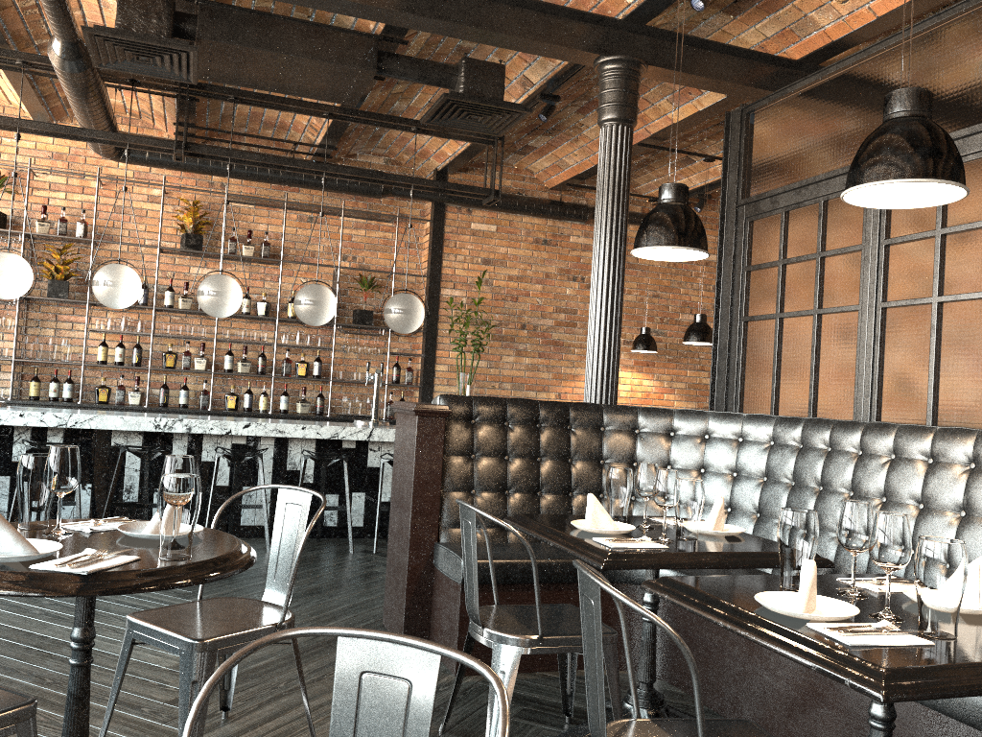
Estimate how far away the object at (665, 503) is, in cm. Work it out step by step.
Edge pixels: (668, 467), (664, 544)
Physical size: about 26.3 cm
Size in pixels = sqrt((668 - 664)^2 + (544 - 467)^2) = 77 px
Focal length: about 850 px
Depth = focal length * physical size / size in pixels = 850 * 26.3 / 77 = 290.3 cm
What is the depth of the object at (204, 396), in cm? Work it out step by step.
Edge pixels: (205, 380), (204, 410)
Physical size: about 29.3 cm
Size in pixels = sqrt((205 - 204)^2 + (410 - 380)^2) = 30 px
Depth = focal length * physical size / size in pixels = 850 * 29.3 / 30 = 830.2 cm
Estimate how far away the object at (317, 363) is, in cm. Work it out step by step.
Edge pixels: (318, 352), (317, 378)
Physical size: about 26.7 cm
Size in pixels = sqrt((318 - 317)^2 + (378 - 352)^2) = 26 px
Depth = focal length * physical size / size in pixels = 850 * 26.7 / 26 = 872.9 cm
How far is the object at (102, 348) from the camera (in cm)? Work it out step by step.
Edge pixels: (105, 333), (102, 364)
Physical size: about 29.3 cm
Size in pixels = sqrt((105 - 102)^2 + (364 - 333)^2) = 31 px
Depth = focal length * physical size / size in pixels = 850 * 29.3 / 31 = 803.4 cm
